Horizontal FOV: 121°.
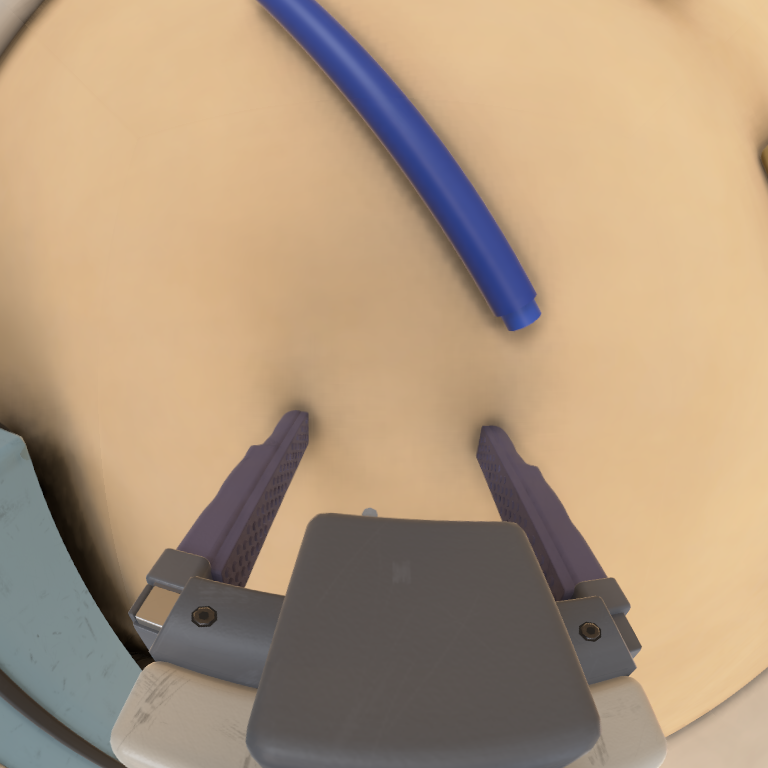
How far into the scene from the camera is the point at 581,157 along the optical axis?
12.4 cm

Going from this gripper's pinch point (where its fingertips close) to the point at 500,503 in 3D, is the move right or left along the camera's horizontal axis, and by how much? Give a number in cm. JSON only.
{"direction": "right", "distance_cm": 3.9}

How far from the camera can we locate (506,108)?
120 mm

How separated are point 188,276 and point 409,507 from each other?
0.521 feet

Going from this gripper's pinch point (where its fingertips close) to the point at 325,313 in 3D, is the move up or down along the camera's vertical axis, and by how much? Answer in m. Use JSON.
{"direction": "up", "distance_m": 0.054}

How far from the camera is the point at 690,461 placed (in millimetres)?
166

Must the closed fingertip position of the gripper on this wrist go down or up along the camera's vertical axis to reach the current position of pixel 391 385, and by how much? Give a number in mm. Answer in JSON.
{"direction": "up", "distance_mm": 23}

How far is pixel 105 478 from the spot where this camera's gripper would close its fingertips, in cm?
20.1

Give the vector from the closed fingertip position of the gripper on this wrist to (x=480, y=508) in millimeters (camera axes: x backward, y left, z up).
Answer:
(-12, -46, -42)

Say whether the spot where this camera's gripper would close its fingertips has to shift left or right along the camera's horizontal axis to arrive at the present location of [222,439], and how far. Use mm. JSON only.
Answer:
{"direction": "left", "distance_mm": 89}

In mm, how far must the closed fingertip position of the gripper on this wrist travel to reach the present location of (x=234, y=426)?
80

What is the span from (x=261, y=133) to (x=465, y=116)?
8.9cm

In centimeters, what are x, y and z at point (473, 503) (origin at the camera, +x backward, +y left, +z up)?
(-17.8, -4.6, -6.2)

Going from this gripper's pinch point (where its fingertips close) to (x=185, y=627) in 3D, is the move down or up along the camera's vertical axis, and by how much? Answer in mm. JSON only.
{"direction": "down", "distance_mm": 16}

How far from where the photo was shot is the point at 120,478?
0.190m

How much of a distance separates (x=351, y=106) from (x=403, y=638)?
0.565 ft

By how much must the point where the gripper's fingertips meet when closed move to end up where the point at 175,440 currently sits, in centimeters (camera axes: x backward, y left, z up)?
(-1.0, 12.0, -0.8)

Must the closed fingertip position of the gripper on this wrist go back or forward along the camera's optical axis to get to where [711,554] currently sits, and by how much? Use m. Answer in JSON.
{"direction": "forward", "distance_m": 0.025}

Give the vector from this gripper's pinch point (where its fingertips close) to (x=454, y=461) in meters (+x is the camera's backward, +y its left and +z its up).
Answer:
(-0.004, -0.029, -0.014)

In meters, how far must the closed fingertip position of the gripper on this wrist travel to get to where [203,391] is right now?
0.097
